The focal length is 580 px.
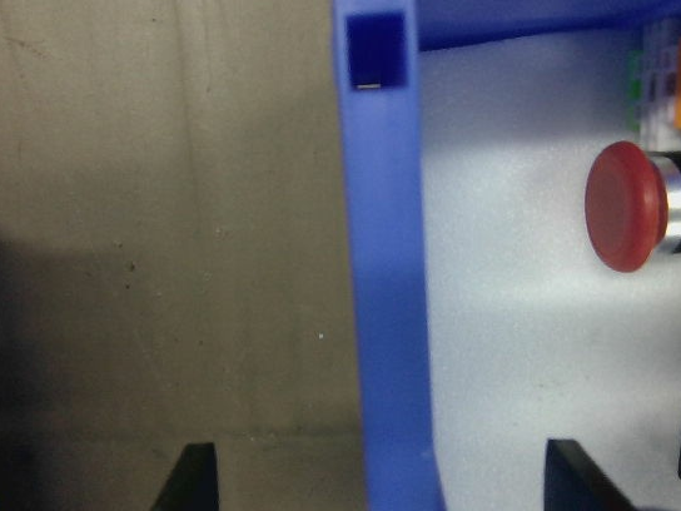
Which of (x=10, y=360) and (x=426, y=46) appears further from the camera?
(x=10, y=360)

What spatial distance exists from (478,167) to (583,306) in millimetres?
61

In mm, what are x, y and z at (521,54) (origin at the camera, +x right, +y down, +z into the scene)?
(58, -65, 185)

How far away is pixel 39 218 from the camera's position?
0.227m

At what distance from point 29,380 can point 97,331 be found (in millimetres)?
38

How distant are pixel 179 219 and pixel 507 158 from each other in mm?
124

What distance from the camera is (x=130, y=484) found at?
0.818 feet

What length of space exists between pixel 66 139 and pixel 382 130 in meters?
0.177

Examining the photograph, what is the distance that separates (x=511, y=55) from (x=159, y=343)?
6.71 inches

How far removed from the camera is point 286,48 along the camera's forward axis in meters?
0.210

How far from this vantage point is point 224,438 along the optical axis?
24.3 centimetres

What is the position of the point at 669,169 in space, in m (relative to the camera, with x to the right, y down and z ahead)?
(0.093, -0.024, 0.163)

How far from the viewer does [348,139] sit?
0.085 m

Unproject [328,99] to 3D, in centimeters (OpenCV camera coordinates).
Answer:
(-0.4, -5.7, 21.3)

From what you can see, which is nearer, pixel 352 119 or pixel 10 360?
pixel 352 119

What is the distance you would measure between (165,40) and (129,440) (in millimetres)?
163

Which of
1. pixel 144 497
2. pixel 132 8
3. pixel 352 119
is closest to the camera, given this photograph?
pixel 352 119

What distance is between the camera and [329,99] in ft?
0.697

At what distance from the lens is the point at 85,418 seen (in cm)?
24.4

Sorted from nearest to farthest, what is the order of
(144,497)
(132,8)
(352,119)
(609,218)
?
(352,119) → (609,218) → (132,8) → (144,497)

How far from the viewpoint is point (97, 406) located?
0.243m

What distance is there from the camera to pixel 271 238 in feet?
0.737
